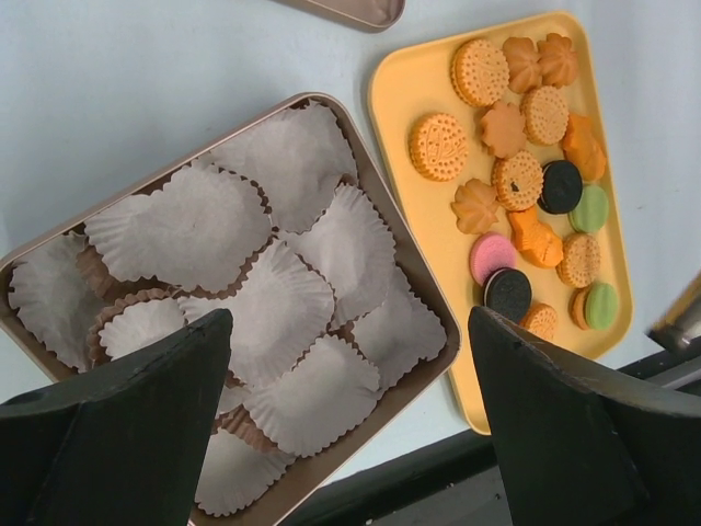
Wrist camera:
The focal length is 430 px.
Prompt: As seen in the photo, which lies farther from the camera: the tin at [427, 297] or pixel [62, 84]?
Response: the tin at [427, 297]

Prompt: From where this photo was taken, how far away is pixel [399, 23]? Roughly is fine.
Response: approx. 29 cm

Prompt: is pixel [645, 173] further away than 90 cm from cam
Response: no

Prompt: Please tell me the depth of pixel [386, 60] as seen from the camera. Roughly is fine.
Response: approx. 28 cm

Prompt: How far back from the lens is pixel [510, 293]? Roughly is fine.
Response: approx. 33 cm

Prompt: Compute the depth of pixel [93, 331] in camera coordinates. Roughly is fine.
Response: approx. 21 cm

